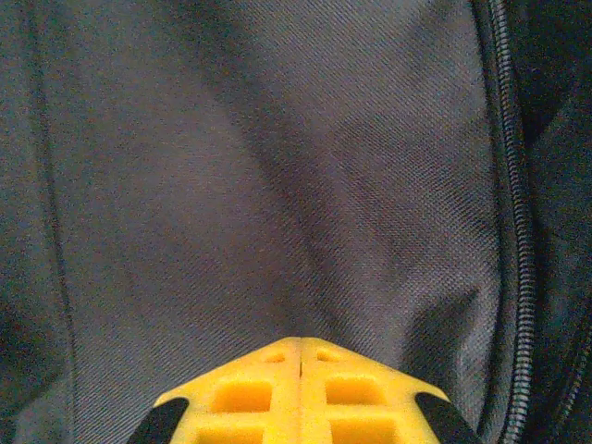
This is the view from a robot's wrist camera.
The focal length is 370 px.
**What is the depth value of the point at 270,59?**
The depth is 122 millimeters.

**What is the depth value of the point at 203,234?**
The depth is 128 millimeters.

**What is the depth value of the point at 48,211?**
The depth is 140 millimeters.

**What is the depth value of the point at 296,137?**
The depth is 122 millimeters.

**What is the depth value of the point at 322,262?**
The depth is 120 millimeters.

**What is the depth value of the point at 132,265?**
The depth is 135 millimeters.

